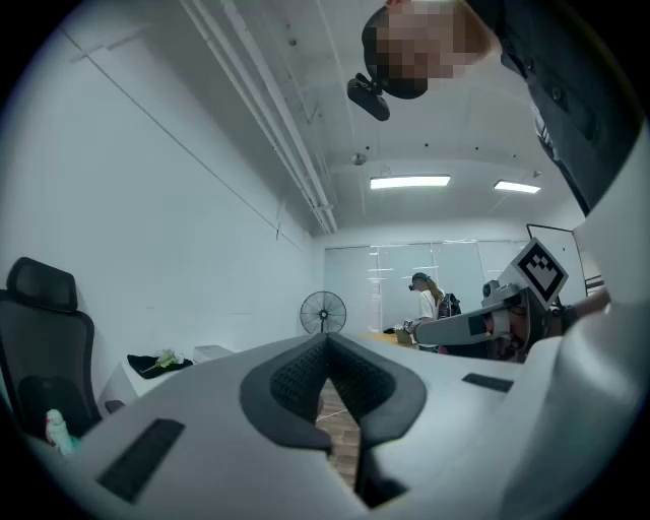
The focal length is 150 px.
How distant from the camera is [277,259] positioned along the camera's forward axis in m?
1.807

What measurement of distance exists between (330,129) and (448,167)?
85.53 inches

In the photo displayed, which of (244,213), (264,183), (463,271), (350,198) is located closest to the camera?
(244,213)

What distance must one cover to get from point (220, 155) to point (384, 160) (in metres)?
2.478

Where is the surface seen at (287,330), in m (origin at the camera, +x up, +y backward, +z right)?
(-0.979, -1.921, -0.507)

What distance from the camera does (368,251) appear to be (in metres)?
2.993

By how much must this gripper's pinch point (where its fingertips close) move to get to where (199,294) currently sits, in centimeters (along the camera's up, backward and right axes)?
(-19.8, -77.1, -88.8)

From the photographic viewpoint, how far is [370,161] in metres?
2.383

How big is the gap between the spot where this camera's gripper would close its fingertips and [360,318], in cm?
277.7

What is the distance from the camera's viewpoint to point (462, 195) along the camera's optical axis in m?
2.599

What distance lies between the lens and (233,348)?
1.064 m

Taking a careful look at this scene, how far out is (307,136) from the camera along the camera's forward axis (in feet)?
5.310

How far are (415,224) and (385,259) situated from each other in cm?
102.5

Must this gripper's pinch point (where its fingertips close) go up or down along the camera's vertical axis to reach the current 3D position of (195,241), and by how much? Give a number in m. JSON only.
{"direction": "up", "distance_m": 0.170}

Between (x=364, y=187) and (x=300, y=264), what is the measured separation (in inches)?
81.29

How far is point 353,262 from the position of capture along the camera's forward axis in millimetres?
2992

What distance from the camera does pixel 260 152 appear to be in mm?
1467

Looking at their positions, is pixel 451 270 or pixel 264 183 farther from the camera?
pixel 451 270

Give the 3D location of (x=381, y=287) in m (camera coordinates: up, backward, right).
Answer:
(-0.548, -2.687, 1.021)

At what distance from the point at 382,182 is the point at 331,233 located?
151.7cm

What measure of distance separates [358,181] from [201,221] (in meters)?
2.782

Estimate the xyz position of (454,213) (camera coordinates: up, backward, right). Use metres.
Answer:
(0.974, -2.713, 2.826)

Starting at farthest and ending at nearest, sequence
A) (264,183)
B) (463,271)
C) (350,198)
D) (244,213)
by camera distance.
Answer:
(350,198)
(463,271)
(264,183)
(244,213)

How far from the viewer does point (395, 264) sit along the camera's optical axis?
2.759 m

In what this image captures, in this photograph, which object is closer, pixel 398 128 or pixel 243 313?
pixel 243 313

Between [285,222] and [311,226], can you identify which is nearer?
[285,222]

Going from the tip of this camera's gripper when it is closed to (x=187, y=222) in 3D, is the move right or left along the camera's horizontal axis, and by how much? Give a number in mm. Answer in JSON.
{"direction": "left", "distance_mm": 930}
